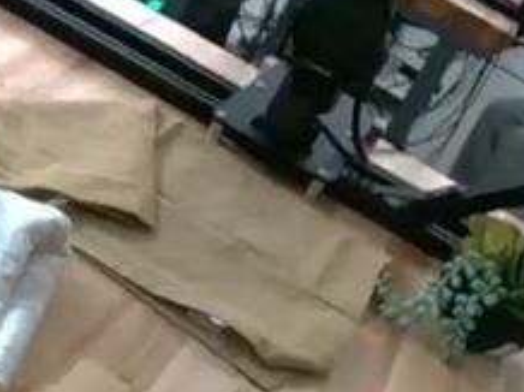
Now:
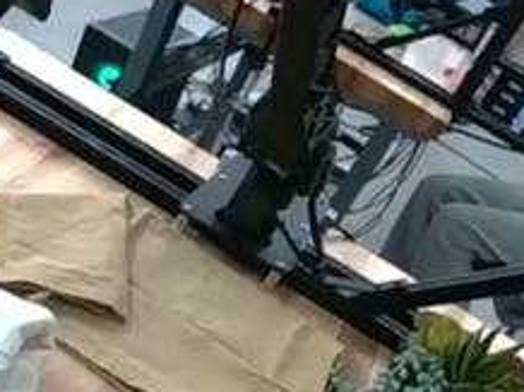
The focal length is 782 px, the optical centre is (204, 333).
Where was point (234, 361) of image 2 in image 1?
[270, 272]
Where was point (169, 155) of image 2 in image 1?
[204, 64]
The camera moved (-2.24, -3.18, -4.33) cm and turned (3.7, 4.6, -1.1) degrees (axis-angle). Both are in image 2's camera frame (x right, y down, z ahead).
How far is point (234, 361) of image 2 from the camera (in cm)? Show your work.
Match in image 1: (270, 272)
Lens distortion: small
Corrected for the turn = (270, 272) rotated by (-3.7, -4.6, 1.1) degrees = (208, 323)
Parallax in y = 323 - 361 = -38 px
Pixels from centre = 323 - 333 = -10 px
Depth = (focal length × move down - pixels from centre × move ahead) / parallax = (782 × (-3.18) - (-10) × (-4.33)) / (-38) = (-2486.76 - 43.3) / (-38) = -2530.06 / (-38) = 66.6 cm
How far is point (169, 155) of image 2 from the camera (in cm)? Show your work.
Match in image 1: (204, 64)
Lens distortion: small
Corrected for the turn = (204, 64) rotated by (-3.7, -4.6, 1.1) degrees = (146, 118)
Parallax in y = 118 - 155 = -37 px
Pixels from centre = 118 - 333 = -215 px
Depth = (focal length × move down - pixels from centre × move ahead) / parallax = (782 × (-3.18) - (-215) × (-4.33)) / (-37) = (-2486.76 - 930.95) / (-37) = -3417.71 / (-37) = 92.4 cm
